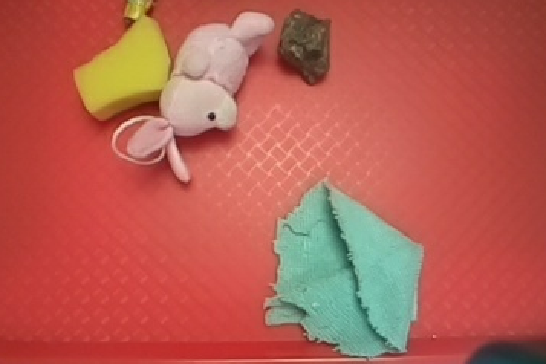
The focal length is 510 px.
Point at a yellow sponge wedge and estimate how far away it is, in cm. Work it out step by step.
Pixel: (124, 74)
Opposite edges: (86, 109), (165, 44)
Apparent size = sqrt((165 - 86)**2 + (109 - 44)**2) = 102 px
True size ~ 5.5 cm
Depth = focal length * true size / apparent size = 510 * 5.5 / 102 = 27.5 cm
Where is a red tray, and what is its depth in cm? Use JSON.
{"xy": [499, 94], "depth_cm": 30.5}
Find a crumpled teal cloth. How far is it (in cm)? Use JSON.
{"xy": [346, 271], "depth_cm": 28.1}
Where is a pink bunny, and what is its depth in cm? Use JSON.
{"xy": [205, 91], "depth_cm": 26.2}
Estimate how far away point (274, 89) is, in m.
0.301
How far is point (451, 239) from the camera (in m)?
0.296
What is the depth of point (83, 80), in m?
0.269
